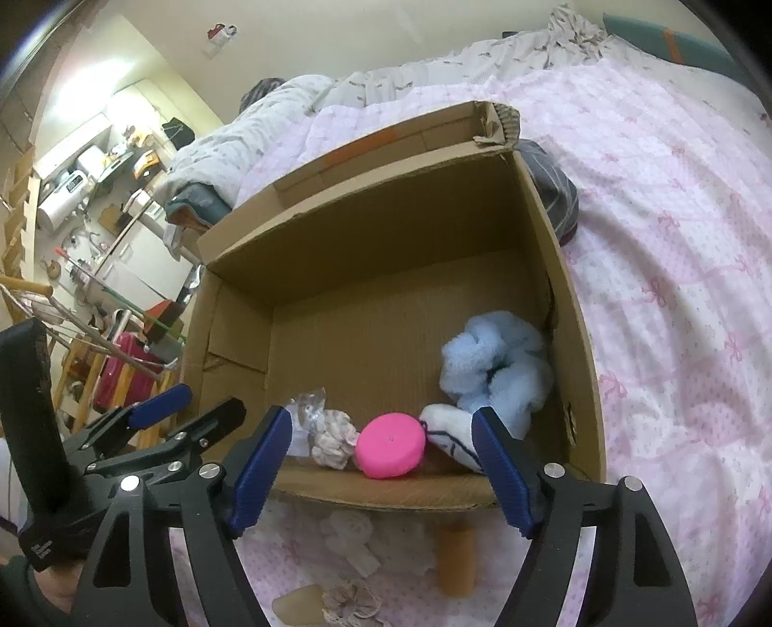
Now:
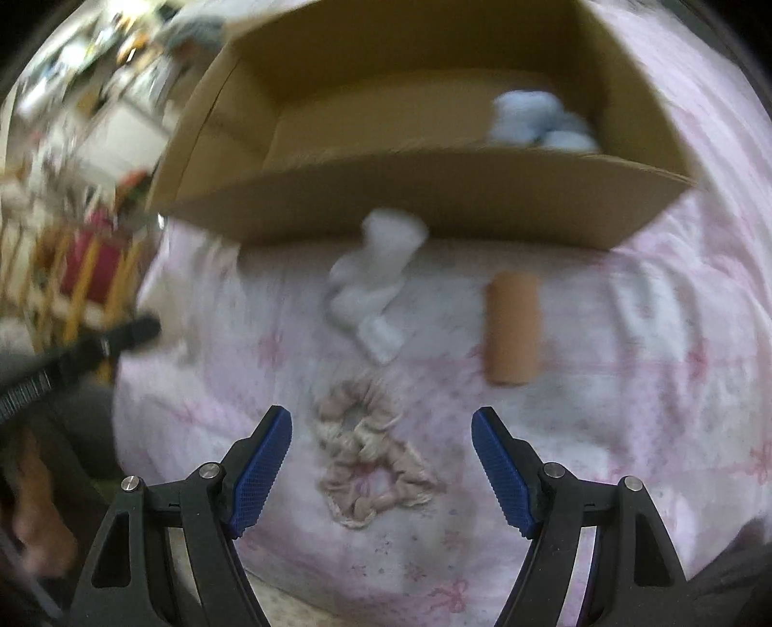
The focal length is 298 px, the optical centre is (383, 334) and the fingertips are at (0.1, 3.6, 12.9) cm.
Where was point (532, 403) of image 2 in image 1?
[474, 604]
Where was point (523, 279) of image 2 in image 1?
[465, 526]
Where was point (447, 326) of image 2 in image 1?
[411, 554]
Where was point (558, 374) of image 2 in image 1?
[491, 590]
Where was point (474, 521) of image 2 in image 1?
out of view
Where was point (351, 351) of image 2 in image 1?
[344, 566]
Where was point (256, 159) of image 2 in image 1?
[258, 380]
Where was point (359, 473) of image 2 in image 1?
out of view
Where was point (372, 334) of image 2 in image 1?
[357, 560]
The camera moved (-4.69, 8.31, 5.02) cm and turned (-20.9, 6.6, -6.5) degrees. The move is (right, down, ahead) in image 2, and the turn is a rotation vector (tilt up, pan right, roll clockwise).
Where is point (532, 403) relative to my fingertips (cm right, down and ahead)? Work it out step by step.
Same point in image 1: (474, 604)
Lens distortion: large, but it has little effect on this depth
Corrected for the turn = (474, 604) rotated by (20.9, -6.6, 6.5) degrees = (404, 452)
Parallax in x = 404 - 532 = -128 px
Pixels from centre = 404 - 383 = 21 px
Depth = (focal length × move right - pixels from centre × move ahead) / parallax = (298 × (-4.69) - 21 × 5.02) / (-128) = (-1397.62 - 105.42) / (-128) = -1503.04 / (-128) = 11.7 cm
Right of the camera ≈ 6.6 cm
Down from the camera ≈ 3.1 cm
From the fingertips = (right, down, depth) - fingertips = (6.6, 3.1, 11.7) - (0.1, 3.6, 12.9) = (6.5, -0.5, -1.2) cm
If I closed now, would that point be between the fingertips? no
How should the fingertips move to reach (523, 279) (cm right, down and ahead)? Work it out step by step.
Same point in image 1: (465, 526)
Lens distortion: too large to triangulate
Estimated depth ≈ 12.5 cm
Right of the camera ≈ 6.5 cm
Down from the camera ≈ -2.6 cm
From the fingertips = (right, down, depth) - fingertips = (6.5, -2.6, 12.5) - (0.1, 3.6, 12.9) = (6.4, -6.2, -0.4) cm
If I closed now, would that point be between the fingertips? no
